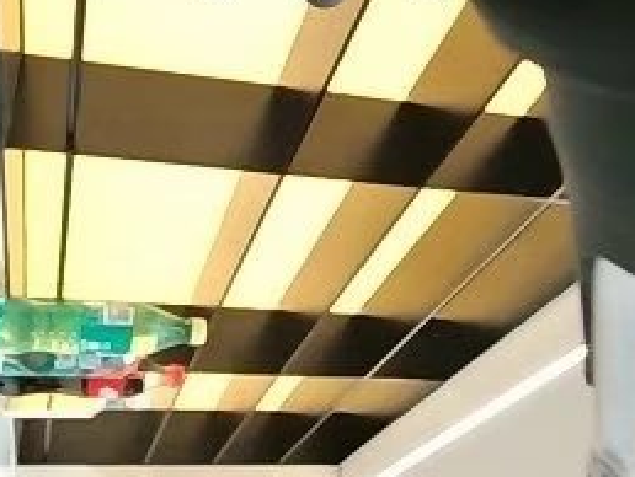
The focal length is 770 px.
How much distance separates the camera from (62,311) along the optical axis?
0.884 m

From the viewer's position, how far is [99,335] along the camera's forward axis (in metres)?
0.880

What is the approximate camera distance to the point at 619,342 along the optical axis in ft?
0.274

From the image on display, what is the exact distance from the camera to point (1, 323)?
0.860 m

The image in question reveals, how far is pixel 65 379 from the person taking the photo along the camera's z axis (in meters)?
0.934

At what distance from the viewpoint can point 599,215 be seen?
0.252 ft
